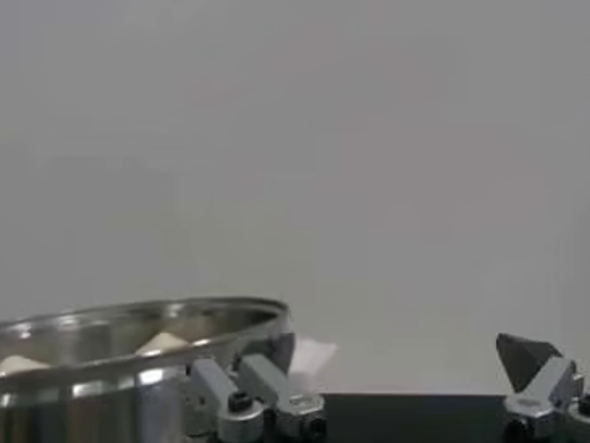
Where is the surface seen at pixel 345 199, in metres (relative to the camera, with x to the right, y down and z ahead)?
(0.066, -0.028, 0.680)

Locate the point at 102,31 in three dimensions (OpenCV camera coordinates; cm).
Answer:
(-25.6, -25.7, 75.7)

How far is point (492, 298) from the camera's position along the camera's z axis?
0.639 m

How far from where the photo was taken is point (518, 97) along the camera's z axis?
620 millimetres

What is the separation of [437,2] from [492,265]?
0.338m

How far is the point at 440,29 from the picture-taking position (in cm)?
64.3

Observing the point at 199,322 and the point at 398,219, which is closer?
the point at 199,322

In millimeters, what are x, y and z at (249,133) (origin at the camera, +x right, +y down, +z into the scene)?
(-57, -116, 712)

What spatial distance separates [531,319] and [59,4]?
29.77 inches

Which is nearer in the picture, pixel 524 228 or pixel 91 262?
pixel 524 228

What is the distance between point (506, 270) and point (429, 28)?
12.58 inches

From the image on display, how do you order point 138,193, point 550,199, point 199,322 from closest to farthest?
point 199,322, point 550,199, point 138,193

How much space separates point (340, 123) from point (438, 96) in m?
0.130

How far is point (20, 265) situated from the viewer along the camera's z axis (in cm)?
80.6

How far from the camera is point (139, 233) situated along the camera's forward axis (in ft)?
2.482

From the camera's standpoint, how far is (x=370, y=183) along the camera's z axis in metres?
0.671

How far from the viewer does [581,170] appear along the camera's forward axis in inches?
23.72

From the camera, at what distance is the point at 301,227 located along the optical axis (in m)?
0.696

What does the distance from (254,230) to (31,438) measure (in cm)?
43.6

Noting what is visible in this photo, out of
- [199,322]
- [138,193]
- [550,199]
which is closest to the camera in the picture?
[199,322]

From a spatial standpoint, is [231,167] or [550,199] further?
[231,167]

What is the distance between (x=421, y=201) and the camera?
0.655 metres

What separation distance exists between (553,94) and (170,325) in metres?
0.509
